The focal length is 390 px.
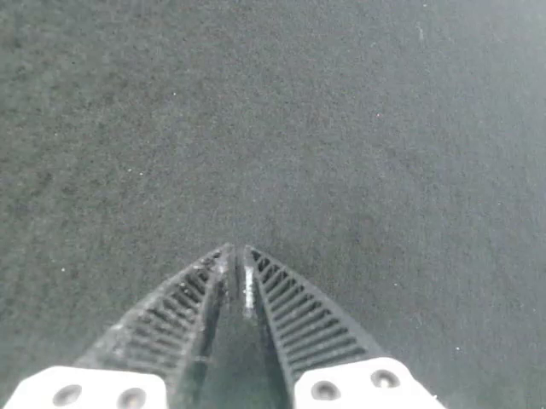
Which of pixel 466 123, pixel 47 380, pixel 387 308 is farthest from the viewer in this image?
pixel 466 123

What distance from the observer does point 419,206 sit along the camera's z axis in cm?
22.3

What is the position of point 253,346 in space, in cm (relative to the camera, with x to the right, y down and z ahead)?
(-0.6, 5.4, 14.4)

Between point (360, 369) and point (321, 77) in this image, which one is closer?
point (360, 369)

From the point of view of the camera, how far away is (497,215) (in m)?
0.25

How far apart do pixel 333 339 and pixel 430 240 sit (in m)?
0.14

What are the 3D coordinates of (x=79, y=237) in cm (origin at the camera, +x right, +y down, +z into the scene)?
(-7.2, 1.4, 14.8)

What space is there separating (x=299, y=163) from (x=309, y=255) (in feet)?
0.15

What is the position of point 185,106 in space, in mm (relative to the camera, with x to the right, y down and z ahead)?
(-39, -44, 182)

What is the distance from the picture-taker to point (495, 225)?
9.63 inches

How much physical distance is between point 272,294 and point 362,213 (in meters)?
0.10

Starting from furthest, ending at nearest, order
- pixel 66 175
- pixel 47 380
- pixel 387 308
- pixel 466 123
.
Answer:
pixel 466 123, pixel 387 308, pixel 66 175, pixel 47 380

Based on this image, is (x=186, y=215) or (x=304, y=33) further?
(x=304, y=33)

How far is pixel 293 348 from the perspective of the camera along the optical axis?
0.314ft

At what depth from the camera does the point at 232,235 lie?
0.17m

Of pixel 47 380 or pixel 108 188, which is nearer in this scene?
pixel 47 380

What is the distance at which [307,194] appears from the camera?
19.5cm

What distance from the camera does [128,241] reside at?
0.15 metres

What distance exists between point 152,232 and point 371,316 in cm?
11.2

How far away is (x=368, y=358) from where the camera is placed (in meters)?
0.09

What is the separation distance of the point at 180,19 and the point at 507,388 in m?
0.26

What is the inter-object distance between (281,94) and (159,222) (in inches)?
3.74

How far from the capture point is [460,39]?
0.28m
